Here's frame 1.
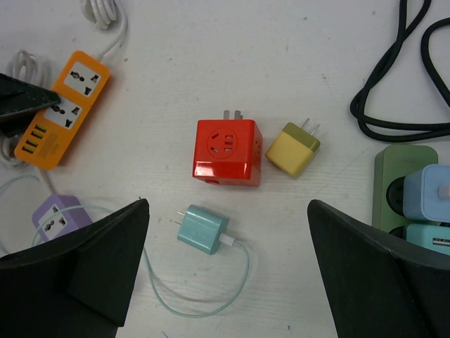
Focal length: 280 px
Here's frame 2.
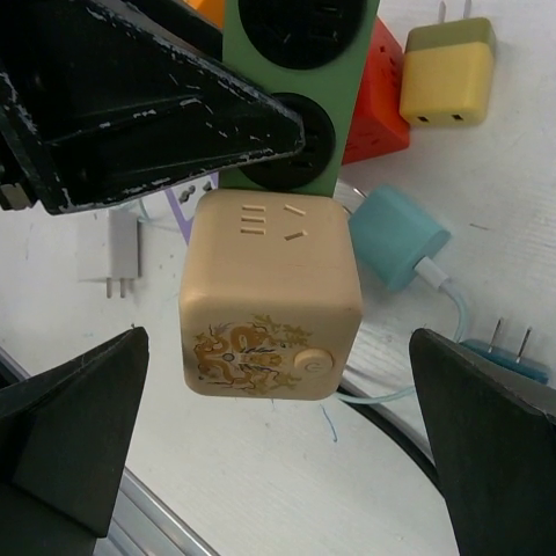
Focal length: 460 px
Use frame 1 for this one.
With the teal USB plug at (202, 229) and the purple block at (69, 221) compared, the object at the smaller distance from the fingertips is the teal USB plug.
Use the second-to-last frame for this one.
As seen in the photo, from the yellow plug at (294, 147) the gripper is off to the left.
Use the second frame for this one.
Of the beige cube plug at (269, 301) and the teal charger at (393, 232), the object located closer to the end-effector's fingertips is the beige cube plug.
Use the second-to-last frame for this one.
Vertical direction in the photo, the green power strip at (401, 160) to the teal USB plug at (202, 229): down.
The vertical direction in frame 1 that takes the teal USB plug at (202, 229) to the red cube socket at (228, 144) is up.
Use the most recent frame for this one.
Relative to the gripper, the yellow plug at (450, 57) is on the right.
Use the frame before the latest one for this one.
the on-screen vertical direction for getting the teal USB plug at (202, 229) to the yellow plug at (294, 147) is up
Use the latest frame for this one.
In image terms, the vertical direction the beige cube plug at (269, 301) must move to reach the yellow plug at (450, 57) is up.
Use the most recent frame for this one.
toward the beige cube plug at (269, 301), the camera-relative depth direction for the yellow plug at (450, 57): closer
